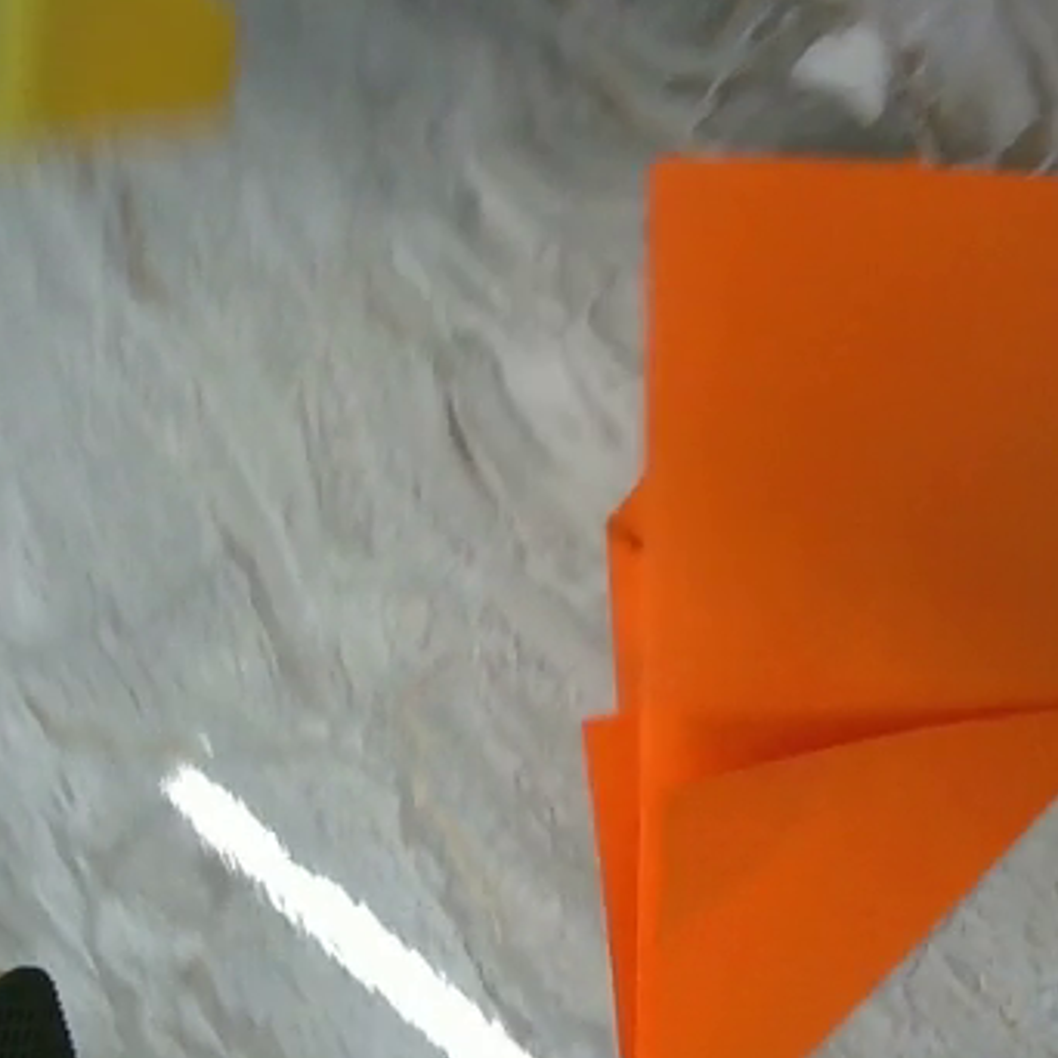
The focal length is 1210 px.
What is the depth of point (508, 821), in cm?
24.6
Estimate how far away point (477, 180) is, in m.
0.268
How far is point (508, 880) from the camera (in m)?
0.244
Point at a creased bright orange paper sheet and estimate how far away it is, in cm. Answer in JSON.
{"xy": [883, 542], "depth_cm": 20.9}
